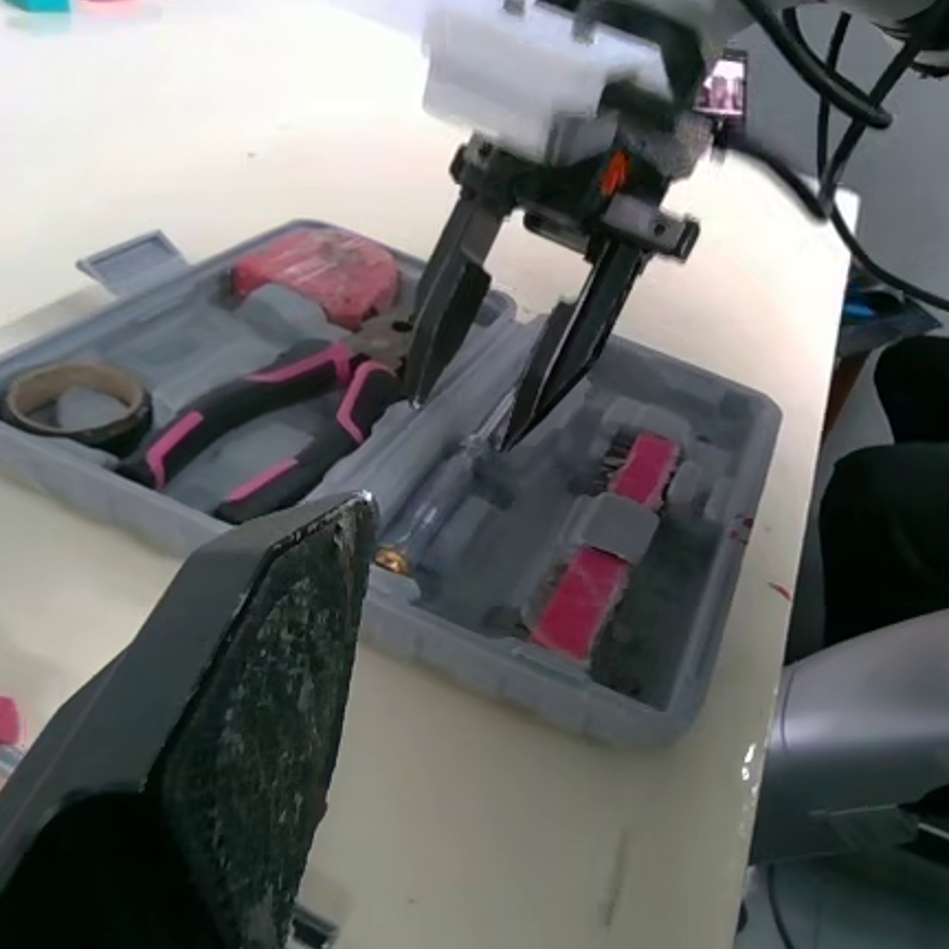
- If an object sitting exactly at the photo's centre swapped places with the tape roll, which way would the tape roll move, right or left?
- Right.
- If you guide a person sharing the camera's view toward the tape roll by clock directions, with 12 straight ahead, is it closer to 9 o'clock or 3 o'clock?
- 9 o'clock.
